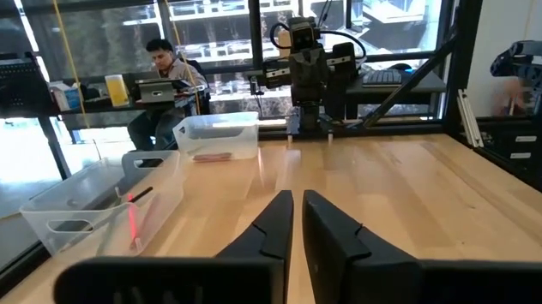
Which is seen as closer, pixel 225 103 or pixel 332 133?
pixel 332 133

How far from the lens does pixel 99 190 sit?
484mm

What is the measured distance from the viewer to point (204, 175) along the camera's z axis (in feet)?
1.95

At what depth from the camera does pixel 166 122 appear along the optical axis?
262.5 cm

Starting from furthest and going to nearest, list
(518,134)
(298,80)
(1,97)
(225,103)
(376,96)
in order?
(225,103), (1,97), (376,96), (518,134), (298,80)

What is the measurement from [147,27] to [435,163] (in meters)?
3.26

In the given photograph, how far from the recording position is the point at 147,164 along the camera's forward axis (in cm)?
54.2

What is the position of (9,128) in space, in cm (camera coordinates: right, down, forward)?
(-292.5, -26.8, 311.2)

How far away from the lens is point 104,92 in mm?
2322

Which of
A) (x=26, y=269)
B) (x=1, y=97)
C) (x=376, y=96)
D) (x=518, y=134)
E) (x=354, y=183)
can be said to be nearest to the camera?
(x=26, y=269)

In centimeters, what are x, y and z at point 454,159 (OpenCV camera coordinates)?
(38.4, 1.6, 57.5)

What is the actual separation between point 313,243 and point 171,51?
2.77m

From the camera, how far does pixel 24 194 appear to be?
8.374 ft

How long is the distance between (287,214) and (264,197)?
413 mm

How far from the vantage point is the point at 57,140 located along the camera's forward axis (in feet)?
9.01

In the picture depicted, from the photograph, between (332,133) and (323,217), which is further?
(332,133)

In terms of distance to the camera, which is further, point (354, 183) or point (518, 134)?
point (518, 134)

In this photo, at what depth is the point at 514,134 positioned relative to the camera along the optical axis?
703 mm

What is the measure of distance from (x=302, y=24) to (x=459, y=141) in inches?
18.98

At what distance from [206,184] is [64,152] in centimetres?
323.5

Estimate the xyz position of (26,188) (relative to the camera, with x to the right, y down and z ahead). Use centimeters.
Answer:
(-236.4, 35.7, 267.1)

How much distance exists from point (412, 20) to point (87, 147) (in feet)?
13.75

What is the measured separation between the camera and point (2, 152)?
314.9 centimetres
